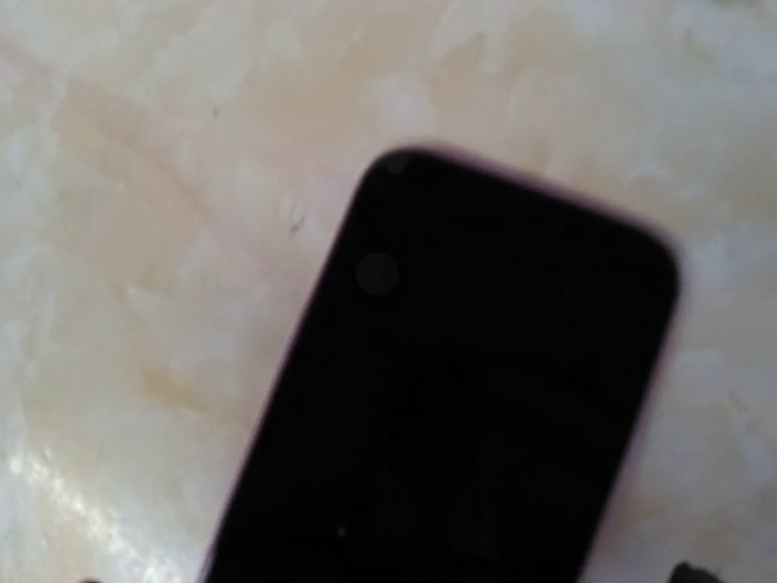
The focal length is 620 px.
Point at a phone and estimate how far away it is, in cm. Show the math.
Pixel: (443, 434)
Edges: (290, 350), (617, 473)
Apparent size = √((617 − 290)² + (473 − 350)²) = 349 px
Actual size ≈ 7.4 cm
Depth = focal length × actual size / apparent size = 620 × 7.4 / 349 = 13.1 cm
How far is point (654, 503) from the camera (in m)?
0.119
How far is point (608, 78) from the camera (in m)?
0.135
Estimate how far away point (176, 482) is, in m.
0.130
